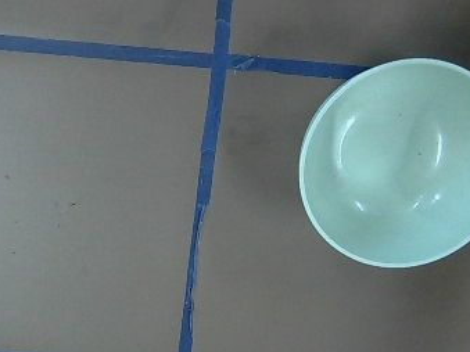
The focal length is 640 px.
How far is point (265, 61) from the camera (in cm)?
43.9
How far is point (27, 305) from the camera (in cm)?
49.0
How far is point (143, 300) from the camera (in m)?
0.490
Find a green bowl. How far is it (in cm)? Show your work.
Position in the image: (409, 150)
Edges: (406, 60), (406, 266)
Apparent size = 266 - 60 = 206 px
Real size ≈ 13.3 cm
Depth = focal length · real size / apparent size = 640 · 13.3 / 206 = 41.3 cm
